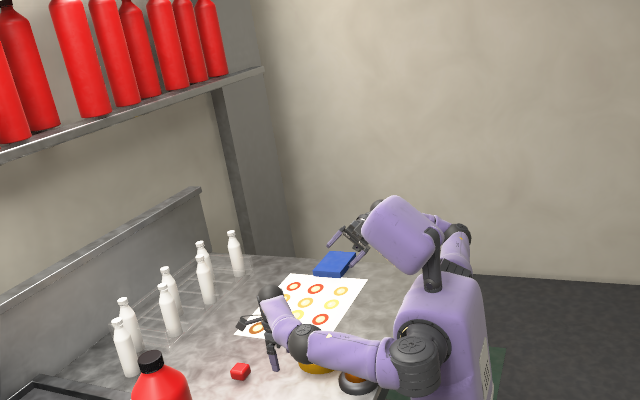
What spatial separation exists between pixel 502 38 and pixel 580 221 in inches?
47.33

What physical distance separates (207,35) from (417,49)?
129.7 centimetres

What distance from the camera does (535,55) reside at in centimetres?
309.9

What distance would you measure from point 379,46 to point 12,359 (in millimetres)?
2632

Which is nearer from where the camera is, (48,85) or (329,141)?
(48,85)

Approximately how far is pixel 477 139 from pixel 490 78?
381 millimetres

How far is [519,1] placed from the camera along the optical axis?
3031mm

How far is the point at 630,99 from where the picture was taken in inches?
117.71

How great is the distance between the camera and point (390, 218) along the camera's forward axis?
109.6 centimetres

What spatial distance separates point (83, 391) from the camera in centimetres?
163.8

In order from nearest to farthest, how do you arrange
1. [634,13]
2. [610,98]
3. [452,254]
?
[452,254] → [634,13] → [610,98]

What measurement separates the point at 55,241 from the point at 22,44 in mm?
731

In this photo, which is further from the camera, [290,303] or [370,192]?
[370,192]

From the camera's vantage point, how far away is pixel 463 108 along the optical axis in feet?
11.055

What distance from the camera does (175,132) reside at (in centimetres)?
273.4

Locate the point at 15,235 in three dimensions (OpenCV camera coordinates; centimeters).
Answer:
(-108.9, 12.7, 196.2)

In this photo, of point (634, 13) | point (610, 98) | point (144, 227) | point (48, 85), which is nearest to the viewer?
point (48, 85)

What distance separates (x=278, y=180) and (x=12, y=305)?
202.7cm

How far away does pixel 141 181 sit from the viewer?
8.283 feet

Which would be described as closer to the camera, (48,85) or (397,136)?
(48,85)

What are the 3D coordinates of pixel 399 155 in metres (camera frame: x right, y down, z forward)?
(0.530, -0.296, 3.653)

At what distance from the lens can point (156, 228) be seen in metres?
2.244

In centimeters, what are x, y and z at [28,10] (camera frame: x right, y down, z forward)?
(-106.2, -69.0, 199.8)
